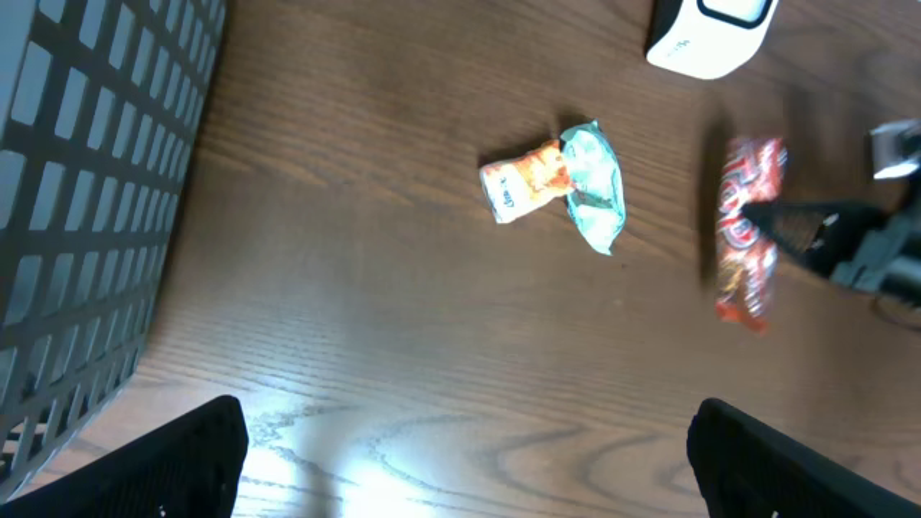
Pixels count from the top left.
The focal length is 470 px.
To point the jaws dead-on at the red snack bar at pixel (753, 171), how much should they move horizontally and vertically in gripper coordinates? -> right by 266 millimetres, down by 43 millimetres
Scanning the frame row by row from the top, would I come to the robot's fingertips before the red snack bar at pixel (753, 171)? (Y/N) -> N
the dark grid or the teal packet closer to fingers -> the dark grid
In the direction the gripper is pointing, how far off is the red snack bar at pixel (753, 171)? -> about 349 millimetres
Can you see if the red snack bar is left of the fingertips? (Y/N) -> N
